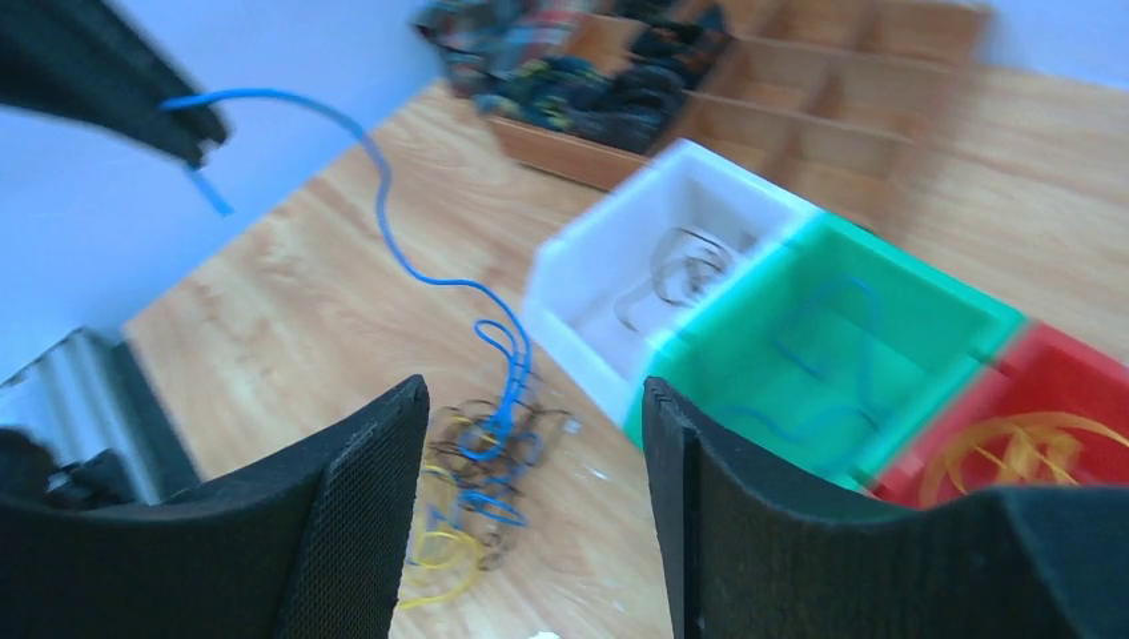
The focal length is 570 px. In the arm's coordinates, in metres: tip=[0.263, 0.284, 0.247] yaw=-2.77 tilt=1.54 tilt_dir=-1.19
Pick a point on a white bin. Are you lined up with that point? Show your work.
White bin: at (695, 212)
Going straight down, the gripper lands at: (649, 596)
Gap right in the image ≈ 0.066 m
Gap up in the image ≈ 0.272 m
Image right, in the arm's axes = (cos(yaw), sin(yaw)) = (cos(-2.77), sin(-2.77)) = (-0.932, -0.363)
Image up, in the arm's axes = (-sin(yaw), cos(yaw)) = (0.363, -0.932)
Move = gap right × image right + gap up × image up = 0.066 × (-0.932, -0.363) + 0.272 × (0.363, -0.932) = (0.037, -0.277) m
Goal = tip + move = (0.263, 0.284) + (0.037, -0.277) = (0.300, 0.007) m
Distance to move = √(0.037² + (-0.277)²) = 0.279 m
Lined up (within 0.02 m)? 0.279 ≥ 0.02, so no
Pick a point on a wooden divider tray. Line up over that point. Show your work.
Wooden divider tray: at (816, 100)
Going straight down, the gripper lands at: (649, 596)
Gap right in the image ≈ 0.183 m
Gap up in the image ≈ 0.367 m
Image right, in the arm's axes = (cos(yaw), sin(yaw)) = (cos(-2.77), sin(-2.77)) = (-0.932, -0.363)
Image up, in the arm's axes = (-sin(yaw), cos(yaw)) = (0.363, -0.932)
Move = gap right × image right + gap up × image up = 0.183 × (-0.932, -0.363) + 0.367 × (0.363, -0.932) = (-0.037, -0.408) m
Goal = tip + move = (0.263, 0.284) + (-0.037, -0.408) = (0.226, -0.124) m
Distance to move = √((-0.037)² + (-0.408)²) = 0.410 m
Lined up before the move (within 0.02 m)? 0.410 ≥ 0.02, so no
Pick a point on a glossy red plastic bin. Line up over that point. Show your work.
Glossy red plastic bin: at (1048, 376)
Going straight down, the gripper lands at: (649, 596)
Gap right in the image ≈ 0.214 m
Gap up in the image ≈ 0.075 m
Image right, in the arm's axes = (cos(yaw), sin(yaw)) = (cos(-2.77), sin(-2.77)) = (-0.932, -0.363)
Image up, in the arm's axes = (-sin(yaw), cos(yaw)) = (0.363, -0.932)
Move = gap right × image right + gap up × image up = 0.214 × (-0.932, -0.363) + 0.075 × (0.363, -0.932) = (-0.172, -0.148) m
Goal = tip + move = (0.263, 0.284) + (-0.172, -0.148) = (0.091, 0.136) m
Distance to move = √((-0.172)² + (-0.148)²) = 0.227 m
Lined up before the move (within 0.02 m)? 0.227 ≥ 0.02, so no
